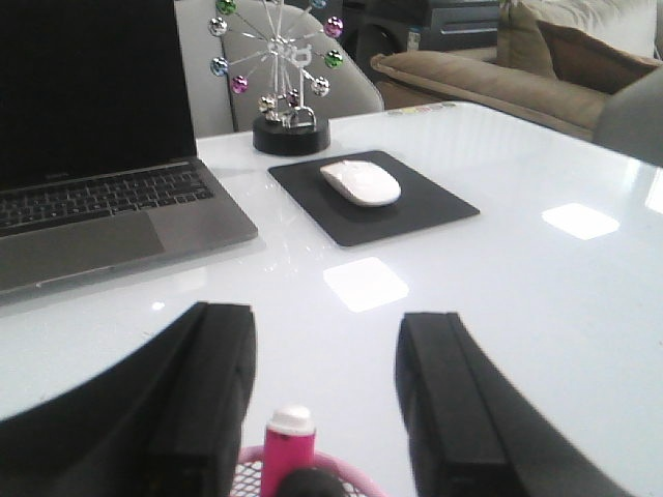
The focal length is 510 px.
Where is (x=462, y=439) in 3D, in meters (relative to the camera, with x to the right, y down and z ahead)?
(0.020, 0.032, 0.077)

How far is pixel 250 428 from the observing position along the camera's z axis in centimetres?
28.9

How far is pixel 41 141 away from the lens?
54.2 cm

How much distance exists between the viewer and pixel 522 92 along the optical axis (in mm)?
1292

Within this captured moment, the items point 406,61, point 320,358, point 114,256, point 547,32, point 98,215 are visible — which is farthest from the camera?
point 406,61

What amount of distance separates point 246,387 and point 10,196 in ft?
1.706

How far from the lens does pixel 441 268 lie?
1.423 feet

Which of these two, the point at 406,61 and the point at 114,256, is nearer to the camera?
the point at 114,256

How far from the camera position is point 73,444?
0.065 m

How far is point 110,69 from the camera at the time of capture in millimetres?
551

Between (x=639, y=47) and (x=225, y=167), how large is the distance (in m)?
1.790

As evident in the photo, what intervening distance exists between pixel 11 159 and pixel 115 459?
0.565 metres

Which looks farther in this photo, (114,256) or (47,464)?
(114,256)

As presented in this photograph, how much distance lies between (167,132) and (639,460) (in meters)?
0.538

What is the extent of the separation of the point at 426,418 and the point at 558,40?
150.8cm

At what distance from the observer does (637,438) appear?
28.8 cm

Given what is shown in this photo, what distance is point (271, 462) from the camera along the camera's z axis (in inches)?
6.15

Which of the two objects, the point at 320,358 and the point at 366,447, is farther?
the point at 320,358

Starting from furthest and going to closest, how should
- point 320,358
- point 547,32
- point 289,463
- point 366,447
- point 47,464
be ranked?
point 547,32
point 320,358
point 366,447
point 289,463
point 47,464

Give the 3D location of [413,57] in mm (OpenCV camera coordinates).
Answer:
(258, -533, 1615)

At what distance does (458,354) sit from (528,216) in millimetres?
458

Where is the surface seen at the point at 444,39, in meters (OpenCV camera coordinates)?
(0.400, -0.661, 1.817)

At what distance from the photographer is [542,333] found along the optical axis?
14.32 inches
